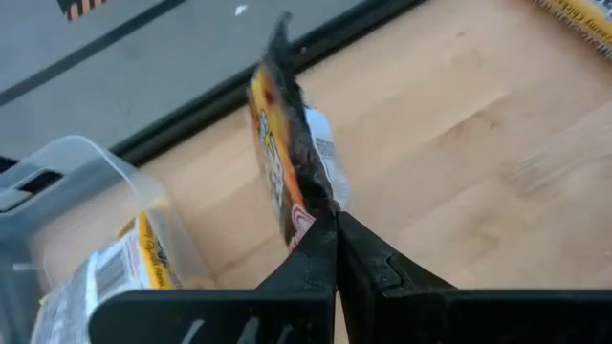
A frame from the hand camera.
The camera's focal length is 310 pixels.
Input: Find the distance between the tub seen at [71, 225] and the camera.
[1] 56.9 cm
[2] 12.7 cm
[3] 6.0 cm
[4] 26.8 cm
Output: 4
Input: Work out how far pixel [48, 202] is from the camera's viewpoint.
[1] 52.2 cm
[2] 24.0 cm
Output: 2
Input: What depth does the camera see pixel [240, 266] at?
[1] 24.5 cm
[2] 41.9 cm
Output: 1
Input: In this picture, how far from the camera is pixel [490, 246]?
[1] 7.1 cm
[2] 22.7 cm
[3] 12.7 cm
Output: 2
Input: Can you see whether pixel [394, 53] or pixel [132, 225] is farther from the camera?
[1] pixel [132, 225]
[2] pixel [394, 53]
Output: 2
Input: What's the depth of pixel [93, 180] in this frame?
[1] 11.2 cm
[2] 16.5 cm
[3] 24.2 cm
Output: 3
Input: Pixel [585, 131] — depth?
[1] 65.4 cm
[2] 23.9 cm
[3] 39.6 cm
Output: 2
